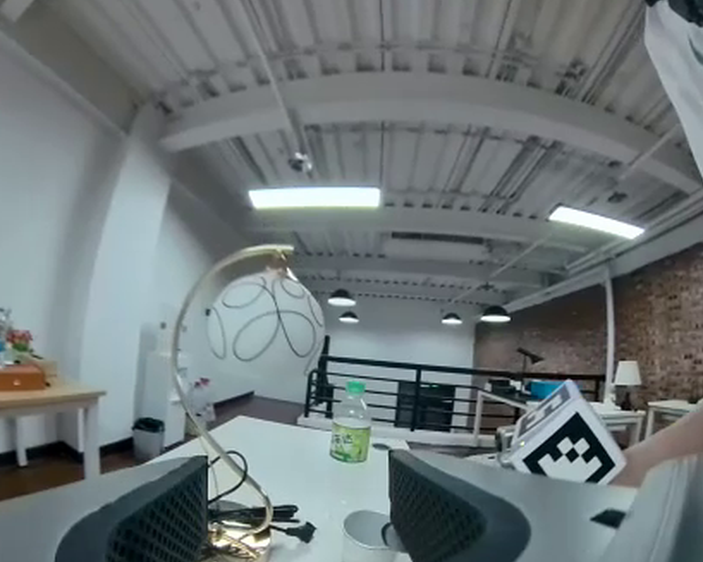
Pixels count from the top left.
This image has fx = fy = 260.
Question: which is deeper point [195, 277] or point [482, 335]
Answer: Point [482, 335]

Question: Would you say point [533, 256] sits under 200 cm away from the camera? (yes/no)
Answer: No

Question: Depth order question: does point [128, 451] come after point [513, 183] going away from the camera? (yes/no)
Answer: No

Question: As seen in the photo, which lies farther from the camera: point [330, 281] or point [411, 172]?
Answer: Point [330, 281]

